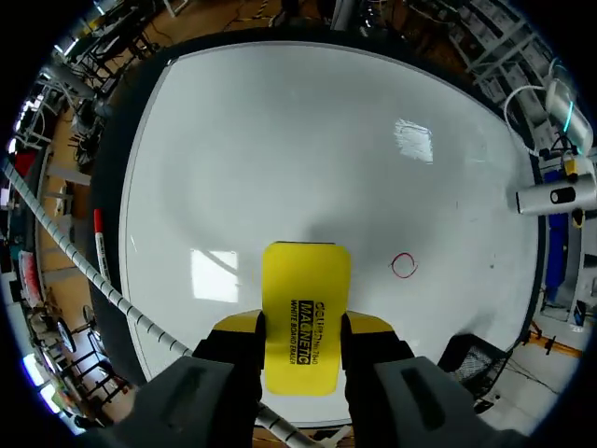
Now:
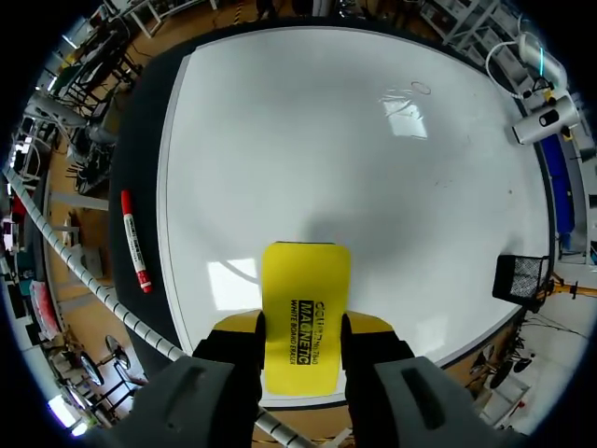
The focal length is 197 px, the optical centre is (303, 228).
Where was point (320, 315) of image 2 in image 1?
moved
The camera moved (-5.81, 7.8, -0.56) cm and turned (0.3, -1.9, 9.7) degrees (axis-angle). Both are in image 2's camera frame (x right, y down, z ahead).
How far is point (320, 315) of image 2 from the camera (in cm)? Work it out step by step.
Same point in image 1: it moved, so can't triangulate
Depth by eye ≈ 10.6 cm
